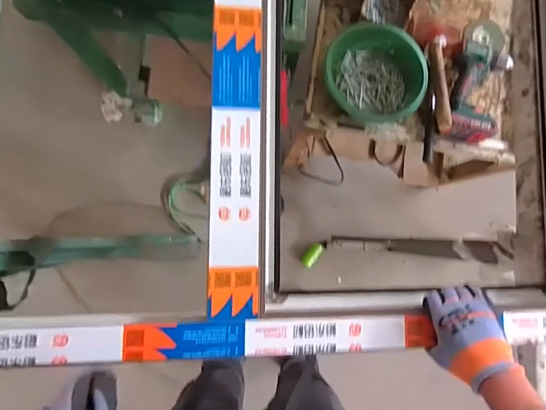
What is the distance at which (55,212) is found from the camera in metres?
1.362

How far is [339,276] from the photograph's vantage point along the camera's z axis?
1.422 metres

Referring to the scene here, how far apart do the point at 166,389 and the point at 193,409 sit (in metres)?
0.768

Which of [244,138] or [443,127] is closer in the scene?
[244,138]

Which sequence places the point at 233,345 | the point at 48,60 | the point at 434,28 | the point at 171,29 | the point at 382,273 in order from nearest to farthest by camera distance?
1. the point at 233,345
2. the point at 171,29
3. the point at 434,28
4. the point at 48,60
5. the point at 382,273

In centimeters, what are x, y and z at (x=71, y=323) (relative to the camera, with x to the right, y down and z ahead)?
(-29.1, 17.2, 59.6)

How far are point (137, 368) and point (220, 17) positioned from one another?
1124 mm

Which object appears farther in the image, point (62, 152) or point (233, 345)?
point (62, 152)

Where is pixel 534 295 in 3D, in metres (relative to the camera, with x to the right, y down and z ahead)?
(0.446, 0.155, 0.603)

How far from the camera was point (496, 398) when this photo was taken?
0.431 meters

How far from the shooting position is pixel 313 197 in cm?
139.7

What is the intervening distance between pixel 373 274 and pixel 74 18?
3.795 ft

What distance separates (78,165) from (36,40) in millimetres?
390

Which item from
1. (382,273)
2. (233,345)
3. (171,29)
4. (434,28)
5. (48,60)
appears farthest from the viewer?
(382,273)

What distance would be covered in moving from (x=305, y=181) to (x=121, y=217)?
70.0 cm

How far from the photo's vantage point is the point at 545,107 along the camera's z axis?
0.625m

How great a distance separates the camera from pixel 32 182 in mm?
1267

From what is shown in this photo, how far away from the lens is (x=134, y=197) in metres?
1.500

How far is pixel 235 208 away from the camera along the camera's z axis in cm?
53.3

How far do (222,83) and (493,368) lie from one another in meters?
0.518

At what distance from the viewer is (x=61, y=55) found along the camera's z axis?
4.157ft

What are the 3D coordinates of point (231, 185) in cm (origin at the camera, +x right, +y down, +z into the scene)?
(-5.5, -2.6, 53.5)
